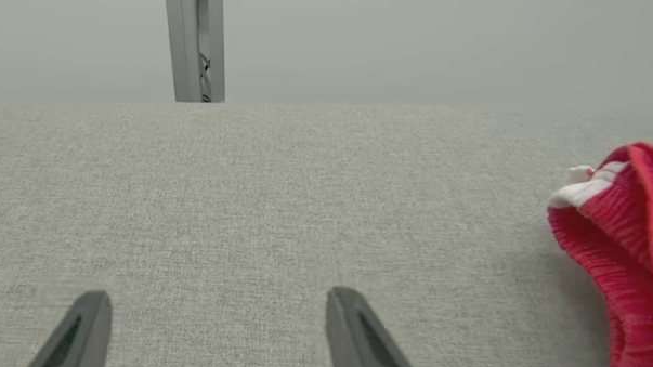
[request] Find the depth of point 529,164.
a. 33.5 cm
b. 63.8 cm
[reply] a
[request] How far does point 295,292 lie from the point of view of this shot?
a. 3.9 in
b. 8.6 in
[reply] b
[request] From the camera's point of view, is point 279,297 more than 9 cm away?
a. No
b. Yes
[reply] b
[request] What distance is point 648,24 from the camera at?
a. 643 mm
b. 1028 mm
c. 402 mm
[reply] a
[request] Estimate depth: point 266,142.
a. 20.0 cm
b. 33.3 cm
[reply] b
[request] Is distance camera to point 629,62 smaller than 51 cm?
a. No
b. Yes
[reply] a
